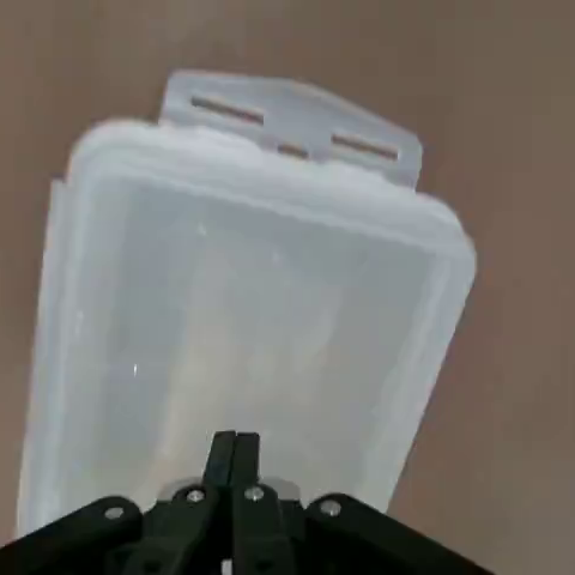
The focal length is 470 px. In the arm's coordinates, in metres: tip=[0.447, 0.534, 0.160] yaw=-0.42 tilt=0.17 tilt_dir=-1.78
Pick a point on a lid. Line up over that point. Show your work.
Lid: pixel (235, 284)
Spot straight below the gripper: (243, 314)
Offset right in the picture ≈ -0.004 m
Offset up in the picture ≈ 0.019 m
Picture right, in the arm's axes = (cos(yaw), sin(yaw)) = (cos(-0.42), sin(-0.42)) = (0.913, -0.408)
Picture up, in the arm's axes = (-sin(yaw), cos(yaw)) = (0.408, 0.913)
Move = offset right * picture right + offset up * picture up = -0.004 * (0.913, -0.408) + 0.019 * (0.408, 0.913) = (0.004, 0.019) m
Target = tip + move = (0.447, 0.534) + (0.004, 0.019) = (0.451, 0.553) m
Length of the move = sqrt(0.004^2 + 0.019^2) = 0.019 m
Already lined up (within 0.02 m)? 0.019 < 0.02, so yes
